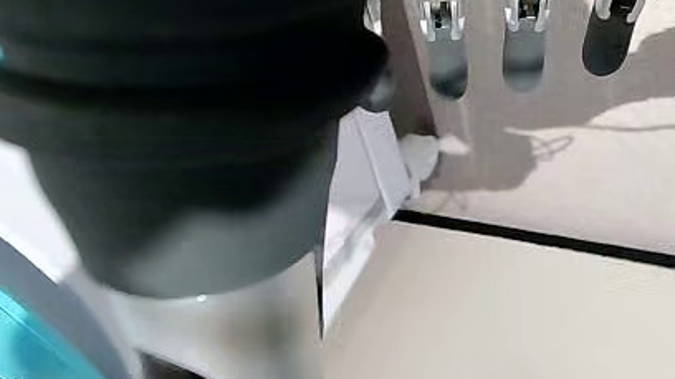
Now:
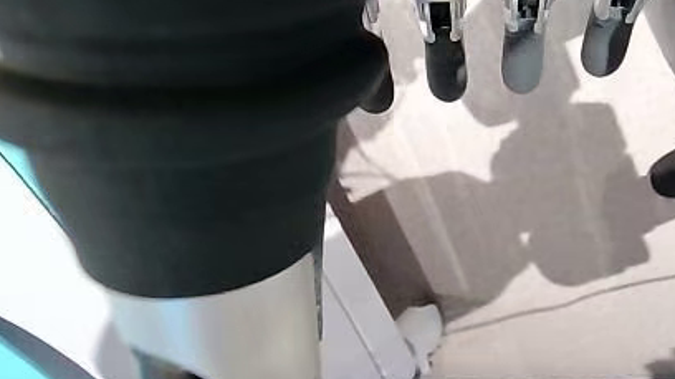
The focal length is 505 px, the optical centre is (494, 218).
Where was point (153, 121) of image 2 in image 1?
on the gripper
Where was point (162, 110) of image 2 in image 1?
on the gripper
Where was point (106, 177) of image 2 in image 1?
on the gripper
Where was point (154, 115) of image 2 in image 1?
on the gripper
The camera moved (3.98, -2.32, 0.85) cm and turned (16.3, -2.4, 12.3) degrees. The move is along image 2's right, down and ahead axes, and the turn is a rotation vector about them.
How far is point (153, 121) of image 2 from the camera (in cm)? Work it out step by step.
Same point in image 1: it moves with the camera, so can't triangulate
Depth ≈ 4.8 cm
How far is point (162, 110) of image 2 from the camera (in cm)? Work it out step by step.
Same point in image 1: it moves with the camera, so can't triangulate
Depth ≈ 4.8 cm
